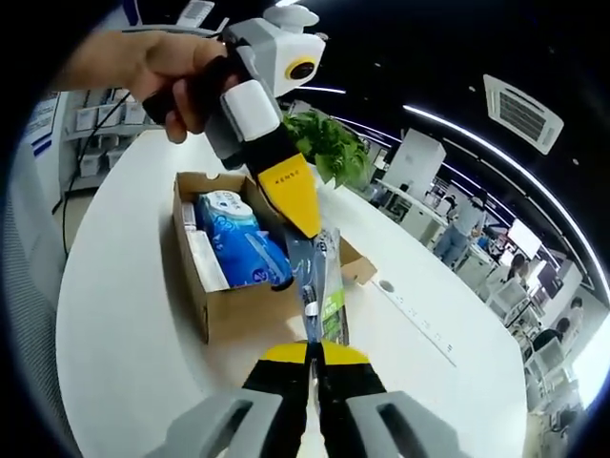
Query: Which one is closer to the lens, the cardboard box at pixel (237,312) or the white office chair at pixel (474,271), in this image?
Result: cardboard box
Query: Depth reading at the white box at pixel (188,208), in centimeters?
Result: 31.2
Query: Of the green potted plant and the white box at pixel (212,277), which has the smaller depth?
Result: white box
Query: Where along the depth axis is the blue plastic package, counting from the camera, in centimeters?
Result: 23.9
